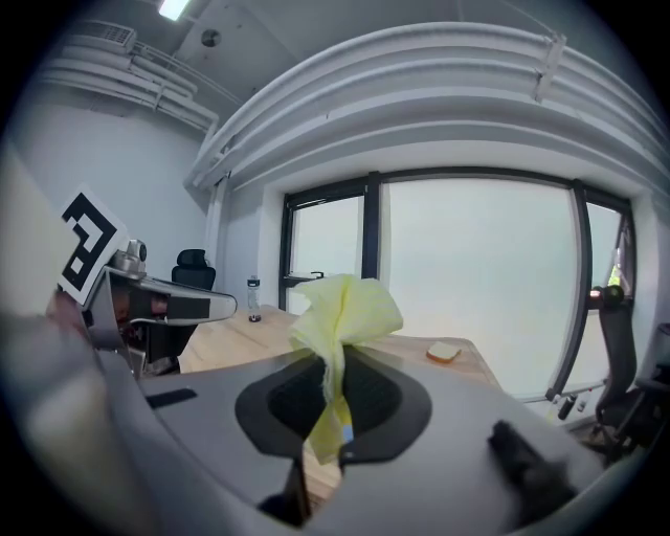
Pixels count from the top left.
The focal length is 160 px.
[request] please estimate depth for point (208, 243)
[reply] 1444 millimeters.
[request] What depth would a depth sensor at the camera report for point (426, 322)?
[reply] 982 millimeters.
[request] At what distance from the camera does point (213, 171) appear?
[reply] 1256 millimeters.
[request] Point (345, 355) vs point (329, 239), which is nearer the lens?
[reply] Point (345, 355).
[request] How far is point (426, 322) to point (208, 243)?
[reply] 2184 millimeters.
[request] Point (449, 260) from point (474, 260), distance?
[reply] 172 millimeters.
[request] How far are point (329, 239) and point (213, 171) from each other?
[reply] 1466 millimeters.
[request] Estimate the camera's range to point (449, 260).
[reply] 930 millimeters.
